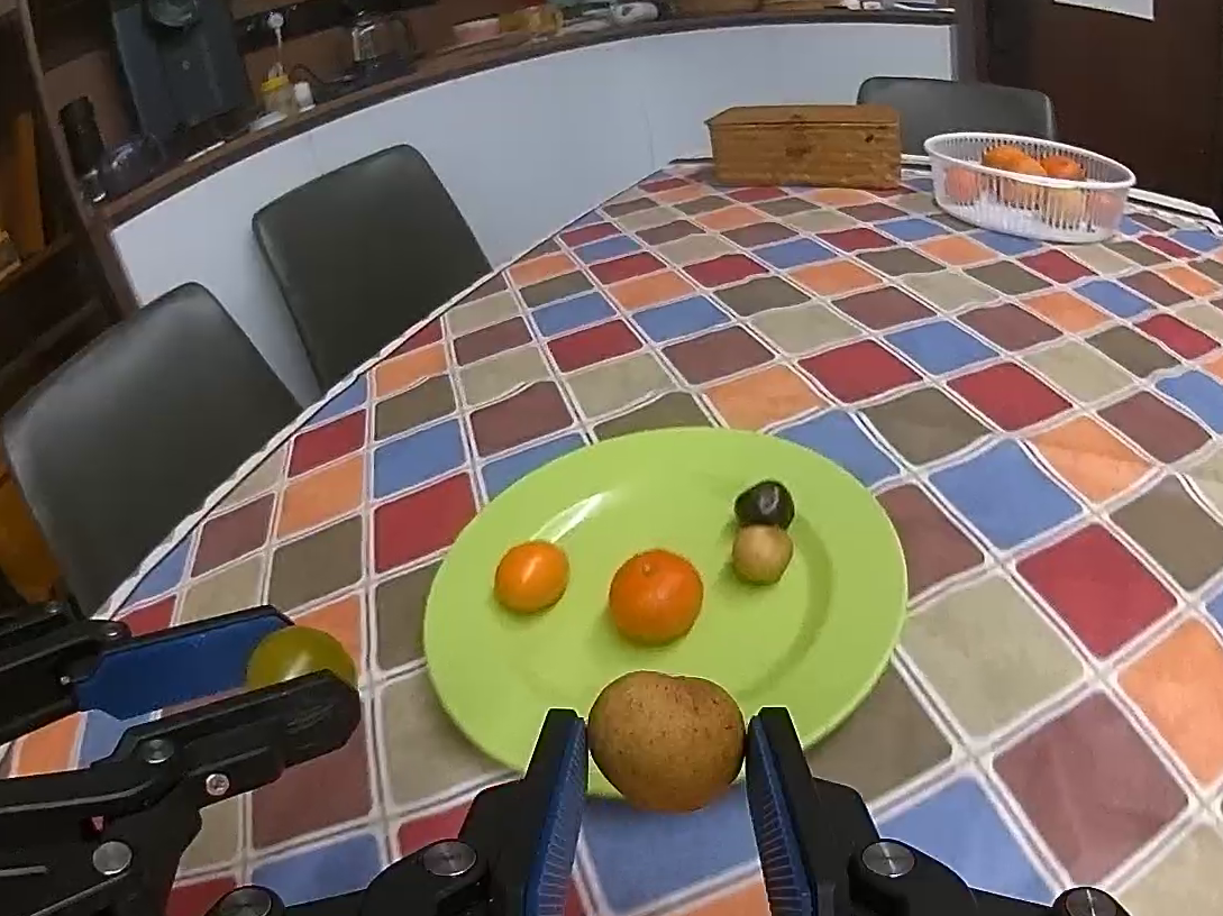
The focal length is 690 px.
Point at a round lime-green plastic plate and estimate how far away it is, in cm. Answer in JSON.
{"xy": [802, 642], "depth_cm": 28.4}
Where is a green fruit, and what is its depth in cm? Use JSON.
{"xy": [291, 652], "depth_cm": 14.1}
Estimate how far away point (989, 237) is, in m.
0.627
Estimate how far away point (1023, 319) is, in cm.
48.2
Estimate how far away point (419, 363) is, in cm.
57.1
